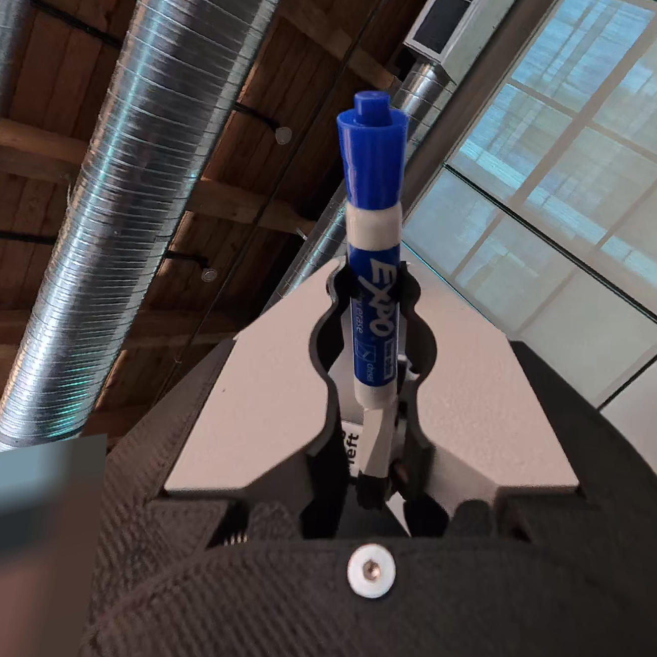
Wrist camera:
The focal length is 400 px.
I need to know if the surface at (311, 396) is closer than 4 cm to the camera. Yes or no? no
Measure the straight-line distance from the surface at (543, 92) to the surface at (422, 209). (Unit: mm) 1207 mm
